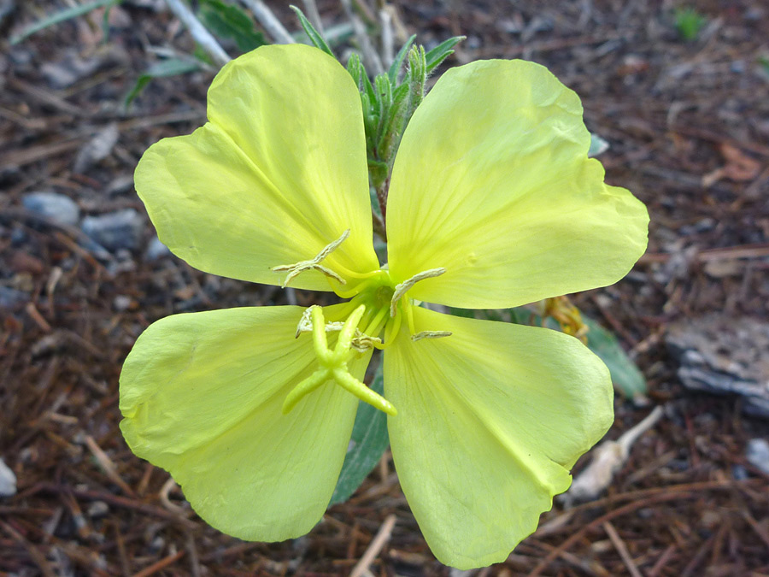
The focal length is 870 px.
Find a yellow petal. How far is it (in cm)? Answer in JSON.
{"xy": [490, 428], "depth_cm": 11.8}
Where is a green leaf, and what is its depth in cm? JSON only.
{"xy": [363, 444], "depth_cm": 15.1}
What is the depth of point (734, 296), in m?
0.23
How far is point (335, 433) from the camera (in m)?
0.12
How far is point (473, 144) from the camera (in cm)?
11.7
